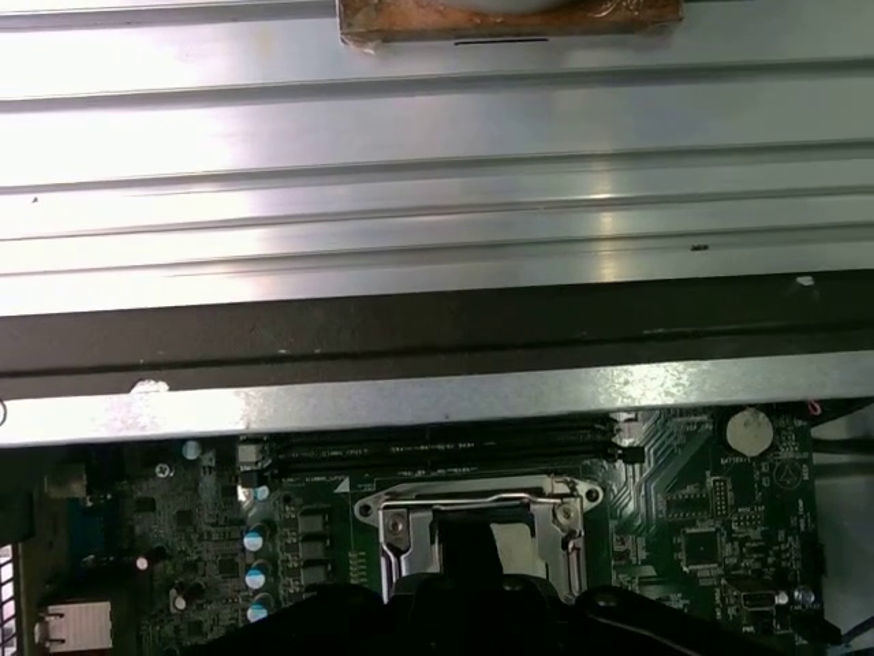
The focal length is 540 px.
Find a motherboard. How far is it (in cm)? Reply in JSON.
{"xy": [684, 509], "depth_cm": 22.6}
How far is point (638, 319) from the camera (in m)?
0.075
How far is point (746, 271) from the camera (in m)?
0.265
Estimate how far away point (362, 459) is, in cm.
22.2
